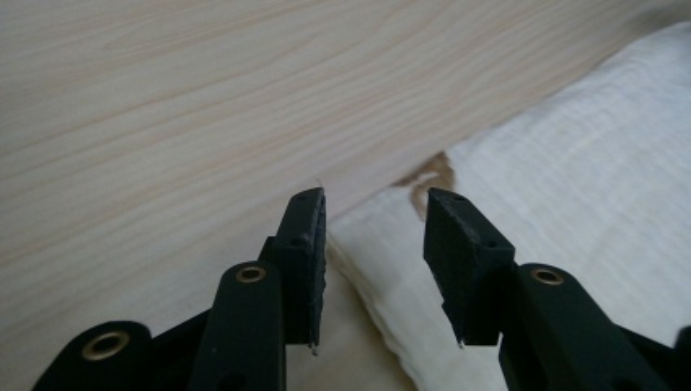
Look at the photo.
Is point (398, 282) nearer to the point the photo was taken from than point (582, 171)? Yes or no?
yes
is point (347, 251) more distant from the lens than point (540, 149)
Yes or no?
no
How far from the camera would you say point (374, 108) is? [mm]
187 millimeters
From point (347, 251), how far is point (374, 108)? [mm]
82 millimeters
